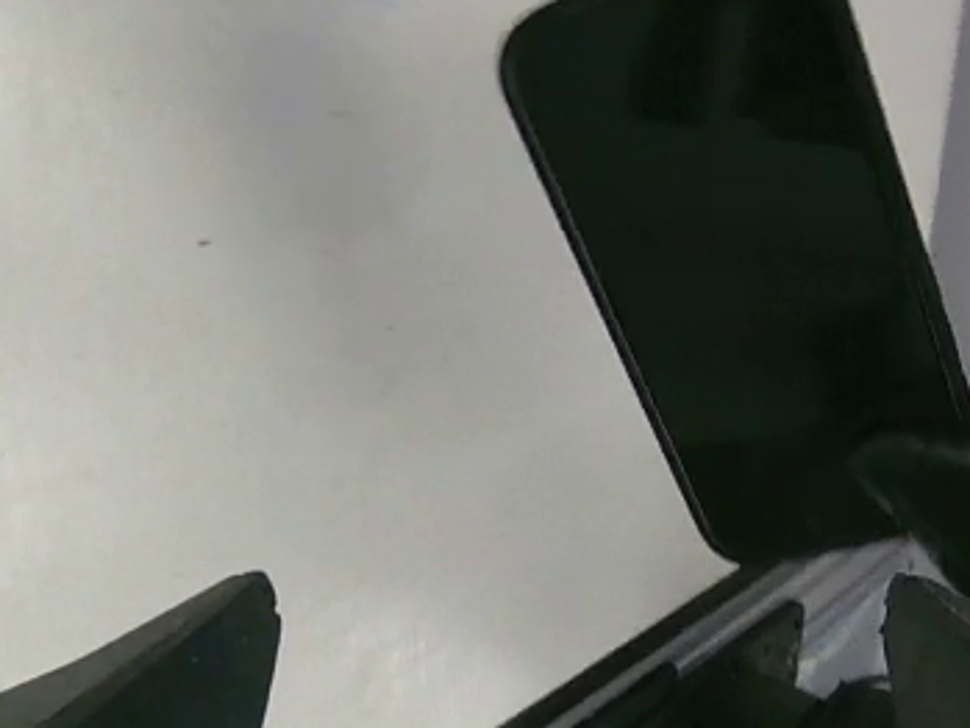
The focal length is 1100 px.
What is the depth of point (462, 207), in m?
0.39
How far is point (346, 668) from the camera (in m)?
0.41
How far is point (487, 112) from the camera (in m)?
0.39
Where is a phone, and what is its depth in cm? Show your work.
Location: (690, 93)
Opposite edges: (605, 314), (905, 189)
Apparent size = √((905 - 605)² + (314 - 189)²) = 325 px
Physical size ≈ 7.3 cm
Depth = focal length × physical size / apparent size = 1100 × 7.3 / 325 = 24.7 cm
